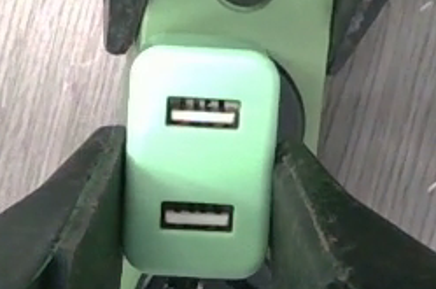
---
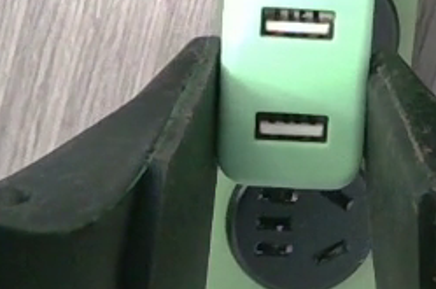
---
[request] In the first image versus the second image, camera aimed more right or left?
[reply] right
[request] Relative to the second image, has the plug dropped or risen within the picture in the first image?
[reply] dropped
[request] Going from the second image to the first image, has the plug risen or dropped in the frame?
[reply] dropped
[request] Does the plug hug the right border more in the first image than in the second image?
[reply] no
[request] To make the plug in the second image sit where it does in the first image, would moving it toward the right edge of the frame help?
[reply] no
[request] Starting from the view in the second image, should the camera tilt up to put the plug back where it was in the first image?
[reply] yes
